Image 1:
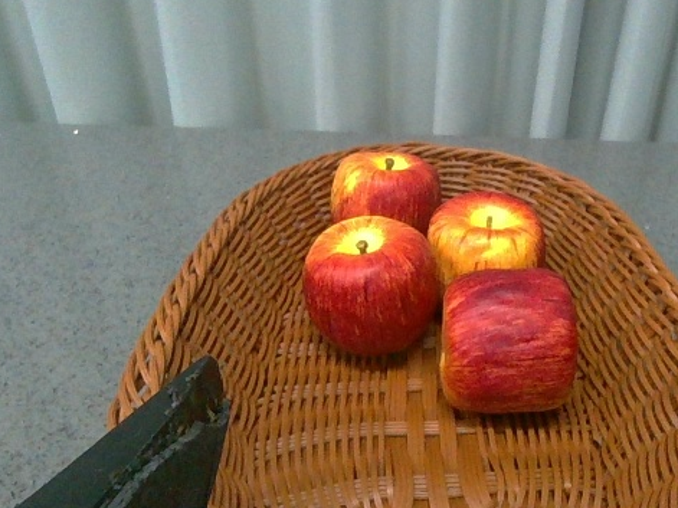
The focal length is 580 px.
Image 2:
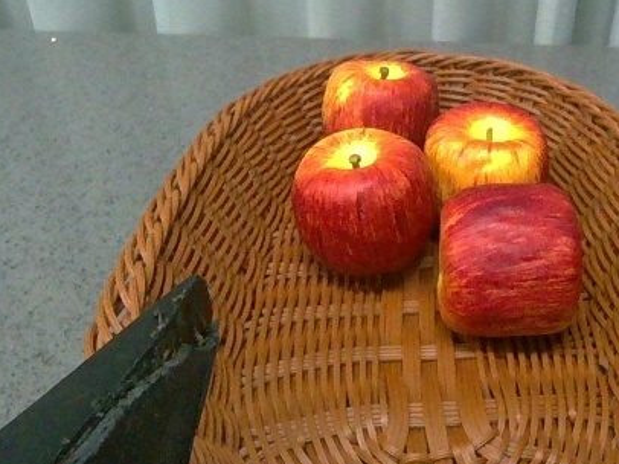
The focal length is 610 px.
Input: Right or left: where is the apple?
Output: right
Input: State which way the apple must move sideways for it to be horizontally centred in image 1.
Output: left
